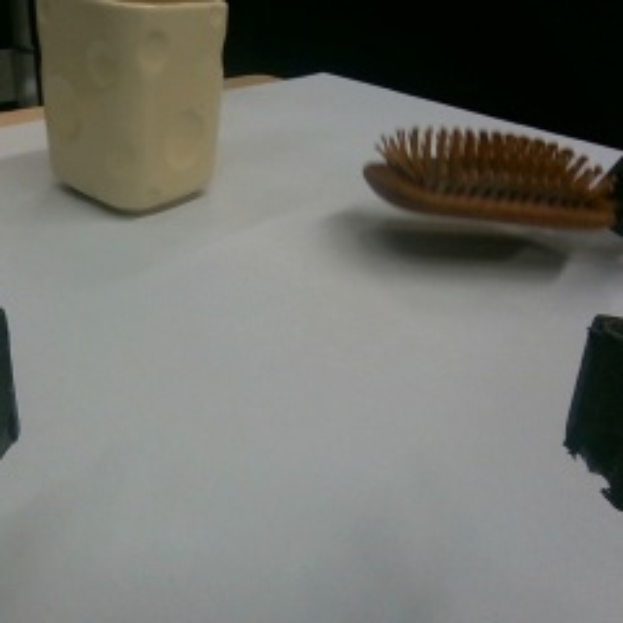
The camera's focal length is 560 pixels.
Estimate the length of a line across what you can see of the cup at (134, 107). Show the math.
Real size ≈ 9.8 cm
Edge pixels: (45, 107), (219, 107)
Size in the image = 219 − 45 = 174 px
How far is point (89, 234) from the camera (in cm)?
30.0
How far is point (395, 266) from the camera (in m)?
0.307
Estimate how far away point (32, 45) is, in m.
1.668
